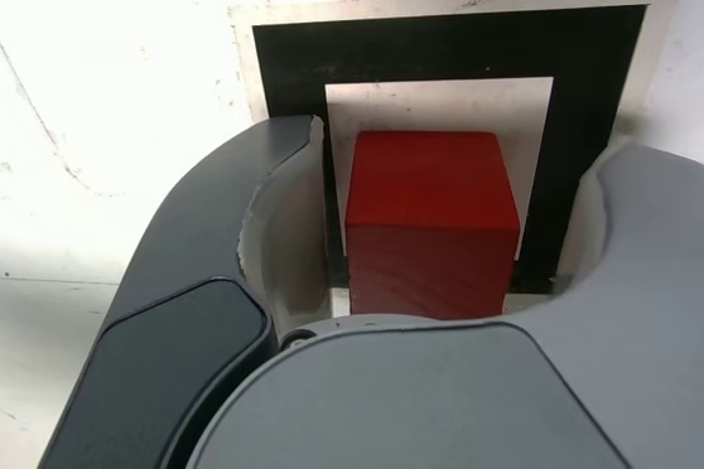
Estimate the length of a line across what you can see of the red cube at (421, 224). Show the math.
True size ≈ 3.9 cm
Endpoints: (346, 223), (518, 226)
Size in pixels = √((518 - 346)² + (226 - 223)²) = 172 px
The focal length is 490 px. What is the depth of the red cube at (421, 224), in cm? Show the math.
Depth = focal length × true size / size in pixels = 490 × 3.9 / 172 = 11.1 cm
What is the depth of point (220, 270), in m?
0.077
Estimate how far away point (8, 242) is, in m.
0.205
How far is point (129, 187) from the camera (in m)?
0.175
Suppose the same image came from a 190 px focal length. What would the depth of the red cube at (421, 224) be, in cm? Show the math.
Depth = focal length × true size / size in pixels = 190 × 3.9 / 172 = 4.3 cm
